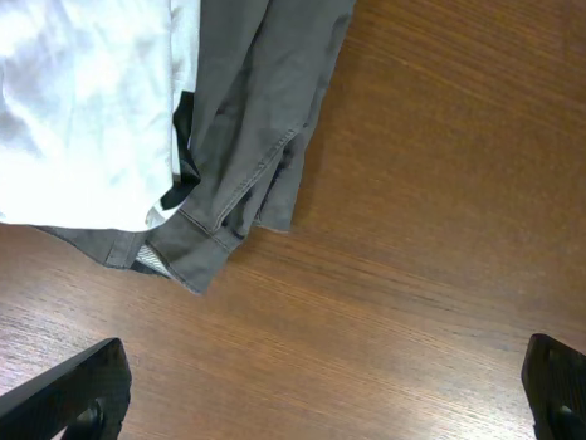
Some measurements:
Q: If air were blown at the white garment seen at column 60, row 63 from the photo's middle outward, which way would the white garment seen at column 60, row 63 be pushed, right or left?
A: left
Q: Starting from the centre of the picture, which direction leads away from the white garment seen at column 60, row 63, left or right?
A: right
